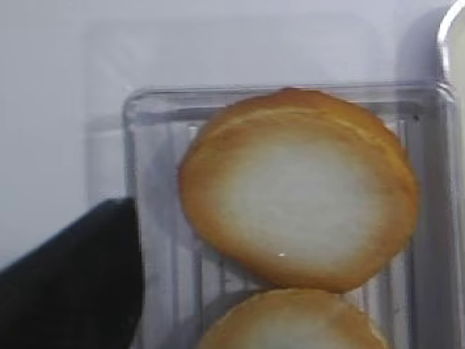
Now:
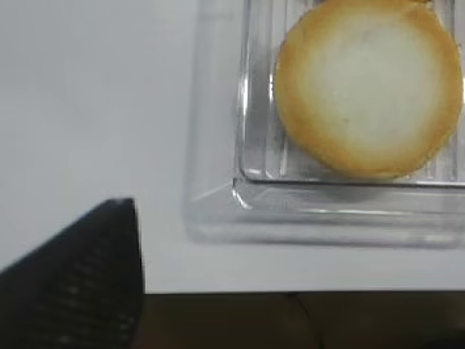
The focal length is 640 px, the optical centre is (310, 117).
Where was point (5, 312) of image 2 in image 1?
on the gripper
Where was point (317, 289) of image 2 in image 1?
out of view
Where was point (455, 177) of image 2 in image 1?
out of view
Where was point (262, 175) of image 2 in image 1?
out of view
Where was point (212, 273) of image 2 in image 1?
out of view
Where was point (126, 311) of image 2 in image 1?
on the gripper
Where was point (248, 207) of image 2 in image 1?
out of view
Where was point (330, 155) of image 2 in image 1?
out of view
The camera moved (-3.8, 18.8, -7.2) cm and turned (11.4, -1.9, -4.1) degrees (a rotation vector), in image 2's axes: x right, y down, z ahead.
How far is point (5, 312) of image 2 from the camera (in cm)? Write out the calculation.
Same point in image 1: it moves with the camera, so can't triangulate
Depth: about 7.8 cm
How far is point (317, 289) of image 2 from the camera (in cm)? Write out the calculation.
Same point in image 1: out of view, so can't triangulate
Depth: about 32.5 cm
